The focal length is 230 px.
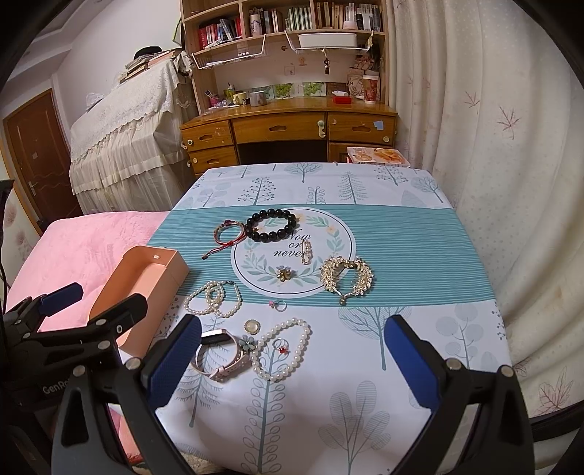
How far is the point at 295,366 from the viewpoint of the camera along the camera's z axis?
0.231 metres

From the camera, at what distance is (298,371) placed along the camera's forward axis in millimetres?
226

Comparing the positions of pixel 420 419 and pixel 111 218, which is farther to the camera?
pixel 111 218

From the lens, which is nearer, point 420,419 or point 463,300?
point 420,419

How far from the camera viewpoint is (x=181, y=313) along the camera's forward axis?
29.2 centimetres

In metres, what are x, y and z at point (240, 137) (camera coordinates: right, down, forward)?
(-0.284, -0.613, 1.070)

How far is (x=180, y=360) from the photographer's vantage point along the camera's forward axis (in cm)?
8.1

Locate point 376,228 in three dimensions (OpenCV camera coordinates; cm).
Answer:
(14.8, -4.0, 37.6)

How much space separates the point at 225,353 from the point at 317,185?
0.396 metres

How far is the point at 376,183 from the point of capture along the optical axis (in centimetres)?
48.4

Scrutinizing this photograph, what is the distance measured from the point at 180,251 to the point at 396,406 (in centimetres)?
41.9

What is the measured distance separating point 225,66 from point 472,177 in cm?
166.8

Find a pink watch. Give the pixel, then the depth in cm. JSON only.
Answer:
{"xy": [219, 354], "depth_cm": 24.6}

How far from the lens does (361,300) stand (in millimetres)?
282

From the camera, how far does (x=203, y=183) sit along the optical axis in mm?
569

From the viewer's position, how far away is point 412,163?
83.6cm

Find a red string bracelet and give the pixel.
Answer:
[228, 234]

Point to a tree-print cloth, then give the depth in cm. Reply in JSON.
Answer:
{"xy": [365, 365], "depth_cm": 22.1}

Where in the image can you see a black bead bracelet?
(271,225)

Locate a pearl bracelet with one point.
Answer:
[280, 349]

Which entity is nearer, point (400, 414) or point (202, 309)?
point (400, 414)

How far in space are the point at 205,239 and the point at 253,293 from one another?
16.4 centimetres
